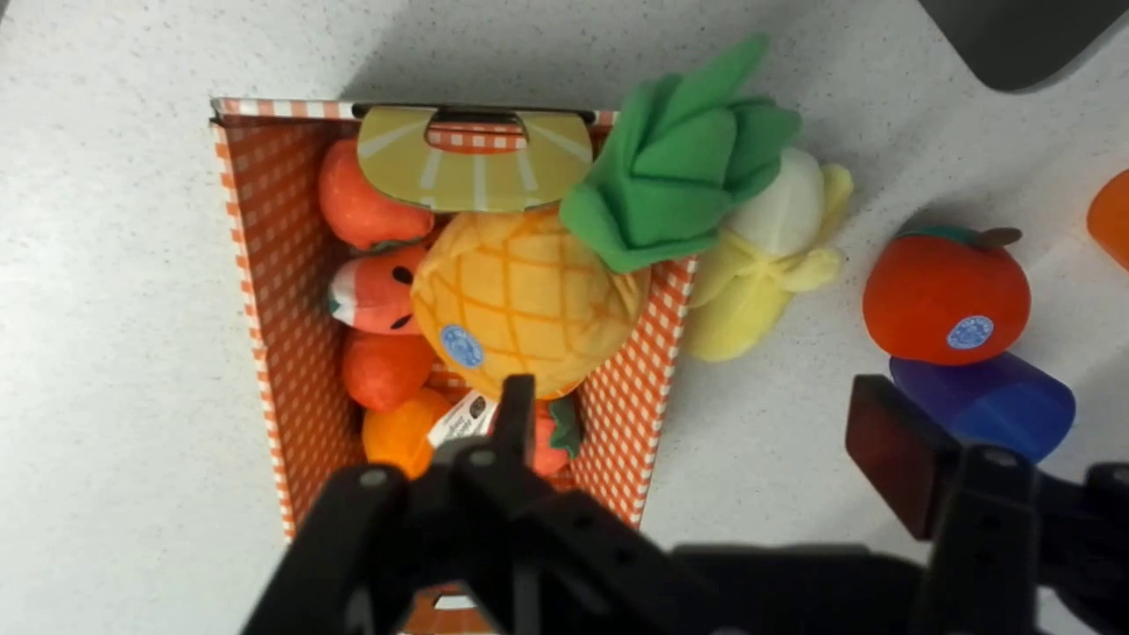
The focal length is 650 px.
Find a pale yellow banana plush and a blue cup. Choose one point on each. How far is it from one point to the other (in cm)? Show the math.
Pale yellow banana plush: at (770, 261), depth ≈ 31.8 cm
Blue cup: at (993, 399), depth ≈ 34.2 cm
Gap in the image plane ≈ 14.4 cm
Depth gap = 34.2 − 31.8 = 2.4 cm
Straight-line distance = √(gap in the image plane² + depth gap²) = √(14.4² + 2.4²) = 14.6 cm
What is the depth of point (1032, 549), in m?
0.09
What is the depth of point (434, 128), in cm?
22.4
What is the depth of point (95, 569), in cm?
45.1
